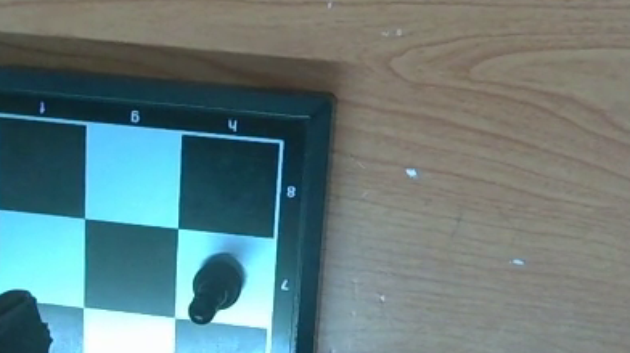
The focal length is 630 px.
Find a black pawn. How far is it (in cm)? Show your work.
Position in the image: (219, 281)
Opposite edges: (197, 273), (230, 306)
Size in the image = √((230 - 197)² + (306 - 273)²) = 47 px
Physical size ≈ 1.5 cm
Distance = focal length × physical size / size in the image = 630 × 1.5 / 47 = 20.1 cm
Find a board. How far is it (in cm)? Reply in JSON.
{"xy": [82, 190], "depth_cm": 20.5}
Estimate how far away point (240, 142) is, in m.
0.199
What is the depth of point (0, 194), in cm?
20.8
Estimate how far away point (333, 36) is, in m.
0.209
